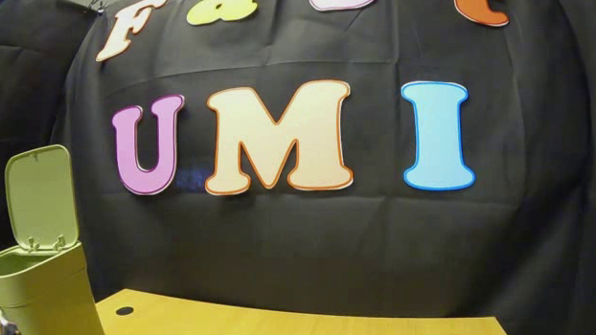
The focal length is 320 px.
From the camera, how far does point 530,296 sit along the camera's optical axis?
522 millimetres

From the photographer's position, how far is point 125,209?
806 millimetres

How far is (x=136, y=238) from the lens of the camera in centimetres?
79.9

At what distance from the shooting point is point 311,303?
662 millimetres

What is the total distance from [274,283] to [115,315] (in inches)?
17.91

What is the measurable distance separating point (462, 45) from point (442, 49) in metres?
0.06

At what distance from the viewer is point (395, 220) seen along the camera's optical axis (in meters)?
0.63

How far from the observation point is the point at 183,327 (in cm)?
57.8

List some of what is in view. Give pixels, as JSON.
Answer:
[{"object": "bin", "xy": [46, 325]}]

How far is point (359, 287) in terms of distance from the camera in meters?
0.64

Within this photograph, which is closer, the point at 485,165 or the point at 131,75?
the point at 485,165

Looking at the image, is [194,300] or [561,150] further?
[194,300]

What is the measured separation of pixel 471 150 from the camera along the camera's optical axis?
0.60 m

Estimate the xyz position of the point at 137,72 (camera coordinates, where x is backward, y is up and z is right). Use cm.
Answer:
(-83.6, 37.5, -51.1)

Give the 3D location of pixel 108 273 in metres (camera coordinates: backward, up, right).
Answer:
(-0.815, -0.334, -0.644)

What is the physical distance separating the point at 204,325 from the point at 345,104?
25.76 inches

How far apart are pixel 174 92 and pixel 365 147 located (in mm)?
552
